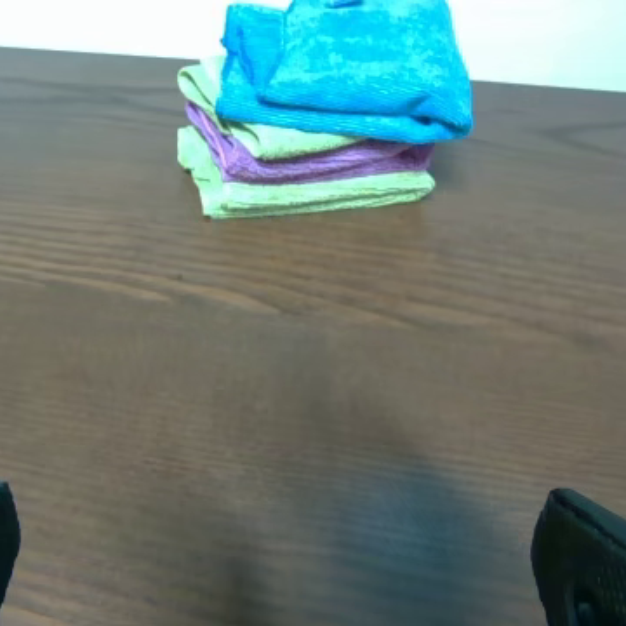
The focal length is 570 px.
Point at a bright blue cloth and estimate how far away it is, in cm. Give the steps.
Pixel: (339, 68)
Opposite edges: (223, 72), (465, 72)
Apparent size = 465 - 223 = 242 px
Actual size: about 14.4 cm
Distance = focal length * actual size / apparent size = 570 * 14.4 / 242 = 33.9 cm
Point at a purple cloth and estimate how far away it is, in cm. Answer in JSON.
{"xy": [369, 157], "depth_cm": 36.0}
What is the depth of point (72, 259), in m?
0.345
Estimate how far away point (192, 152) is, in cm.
40.0
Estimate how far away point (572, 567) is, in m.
0.084
